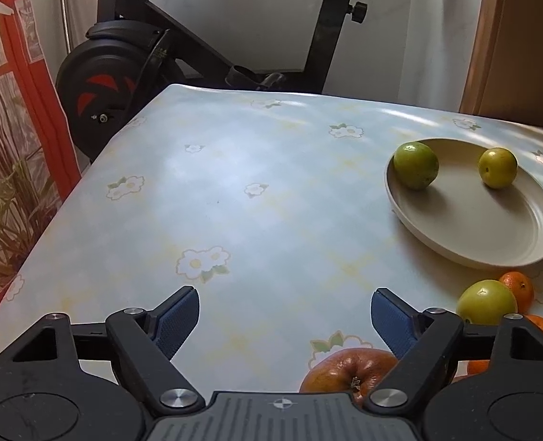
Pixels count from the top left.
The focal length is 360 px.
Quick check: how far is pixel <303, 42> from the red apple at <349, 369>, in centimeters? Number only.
118.3

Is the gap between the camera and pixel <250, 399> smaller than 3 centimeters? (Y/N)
N.

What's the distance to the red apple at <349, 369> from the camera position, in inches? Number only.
7.6

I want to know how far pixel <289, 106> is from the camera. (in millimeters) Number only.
501

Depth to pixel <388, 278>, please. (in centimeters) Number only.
27.5

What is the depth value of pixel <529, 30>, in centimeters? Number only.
40.4

